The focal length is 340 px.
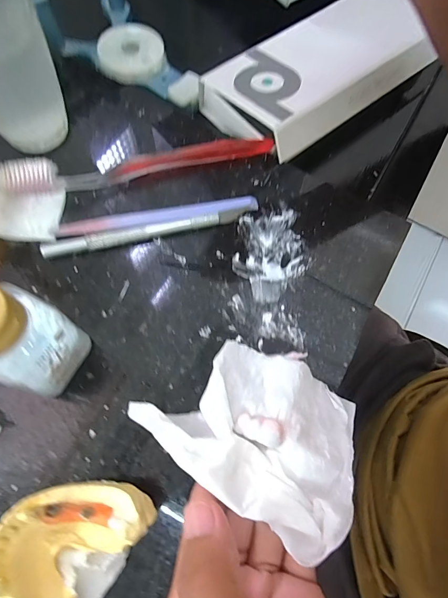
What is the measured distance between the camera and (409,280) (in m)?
1.261

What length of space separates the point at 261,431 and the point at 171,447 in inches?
1.72

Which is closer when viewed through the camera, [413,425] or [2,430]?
[2,430]

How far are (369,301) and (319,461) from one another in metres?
0.110

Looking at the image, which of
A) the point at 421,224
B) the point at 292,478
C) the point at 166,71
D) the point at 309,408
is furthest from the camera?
the point at 421,224

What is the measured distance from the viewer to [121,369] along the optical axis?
0.203 metres

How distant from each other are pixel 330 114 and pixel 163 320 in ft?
0.664

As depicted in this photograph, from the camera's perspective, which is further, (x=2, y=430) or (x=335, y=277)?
(x=335, y=277)

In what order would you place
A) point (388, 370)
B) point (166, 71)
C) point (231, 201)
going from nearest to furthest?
point (231, 201), point (166, 71), point (388, 370)

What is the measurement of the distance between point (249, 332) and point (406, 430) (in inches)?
9.45

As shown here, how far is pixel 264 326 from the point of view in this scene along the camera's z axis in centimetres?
21.6

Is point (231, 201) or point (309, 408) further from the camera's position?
point (231, 201)

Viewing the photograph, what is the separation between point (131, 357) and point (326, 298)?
0.425ft

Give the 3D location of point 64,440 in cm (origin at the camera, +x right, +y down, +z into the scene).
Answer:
(-8.8, 7.9, 18.6)

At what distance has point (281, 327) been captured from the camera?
8.51 inches

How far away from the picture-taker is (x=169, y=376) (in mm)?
202

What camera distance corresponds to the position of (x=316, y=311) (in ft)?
0.725

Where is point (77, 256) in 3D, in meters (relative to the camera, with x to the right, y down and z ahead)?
(-0.096, -0.027, 0.230)

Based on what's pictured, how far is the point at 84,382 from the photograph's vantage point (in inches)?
7.84

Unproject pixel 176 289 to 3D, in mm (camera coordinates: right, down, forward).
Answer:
(-31, -5, 223)

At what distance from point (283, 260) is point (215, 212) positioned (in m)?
0.058

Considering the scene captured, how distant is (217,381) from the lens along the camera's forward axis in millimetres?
184

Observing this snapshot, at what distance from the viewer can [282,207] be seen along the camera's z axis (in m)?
0.251
